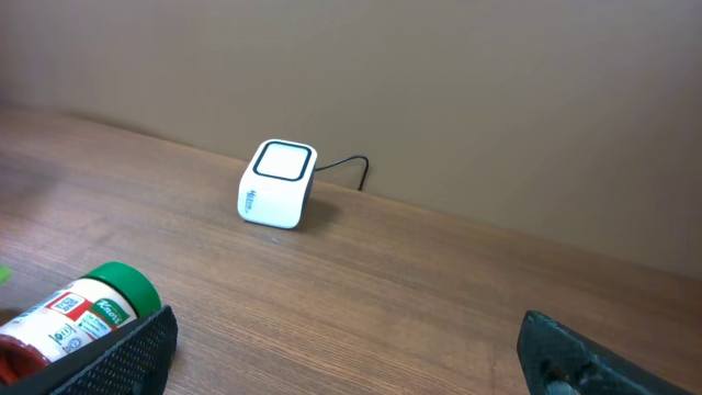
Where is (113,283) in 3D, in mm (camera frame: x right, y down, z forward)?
(-176, 65, 265)

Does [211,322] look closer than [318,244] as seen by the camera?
Yes

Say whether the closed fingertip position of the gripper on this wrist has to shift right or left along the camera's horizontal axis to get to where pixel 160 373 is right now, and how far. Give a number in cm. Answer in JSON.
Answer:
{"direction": "left", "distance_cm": 4.6}

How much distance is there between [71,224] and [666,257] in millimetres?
853

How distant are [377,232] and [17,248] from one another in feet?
1.400

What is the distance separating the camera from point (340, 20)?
55.7 centimetres

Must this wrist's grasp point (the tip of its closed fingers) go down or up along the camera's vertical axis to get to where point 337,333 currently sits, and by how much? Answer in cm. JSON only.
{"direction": "down", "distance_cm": 9.6}

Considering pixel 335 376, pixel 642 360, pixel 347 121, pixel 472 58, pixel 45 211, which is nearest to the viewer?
pixel 335 376

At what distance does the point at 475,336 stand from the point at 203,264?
0.305 metres

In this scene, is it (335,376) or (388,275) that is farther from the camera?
(388,275)

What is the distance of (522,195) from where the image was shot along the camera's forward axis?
58.4 centimetres

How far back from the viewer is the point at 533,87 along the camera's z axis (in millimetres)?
519

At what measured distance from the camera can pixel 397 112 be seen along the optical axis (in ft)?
1.929

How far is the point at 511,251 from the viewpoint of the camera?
0.543 m

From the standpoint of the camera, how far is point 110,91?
0.732 meters

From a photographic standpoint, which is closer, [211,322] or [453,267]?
[211,322]

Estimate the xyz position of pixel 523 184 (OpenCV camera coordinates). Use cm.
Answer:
(28.6, -1.9, 57.6)

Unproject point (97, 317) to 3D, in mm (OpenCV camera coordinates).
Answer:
(-172, 83, 242)

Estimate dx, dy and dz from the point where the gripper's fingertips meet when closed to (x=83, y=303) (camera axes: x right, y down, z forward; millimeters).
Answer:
(-182, 39, 148)

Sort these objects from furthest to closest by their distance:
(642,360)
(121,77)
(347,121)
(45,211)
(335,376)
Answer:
(121,77)
(347,121)
(45,211)
(642,360)
(335,376)

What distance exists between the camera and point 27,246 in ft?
1.251

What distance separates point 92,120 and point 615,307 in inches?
39.75

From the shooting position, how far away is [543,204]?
58.0 cm

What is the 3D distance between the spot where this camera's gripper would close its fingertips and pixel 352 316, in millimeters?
284

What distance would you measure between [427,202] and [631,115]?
1.045ft

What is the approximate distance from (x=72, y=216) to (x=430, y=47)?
1.779 feet

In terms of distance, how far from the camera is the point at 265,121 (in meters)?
0.660
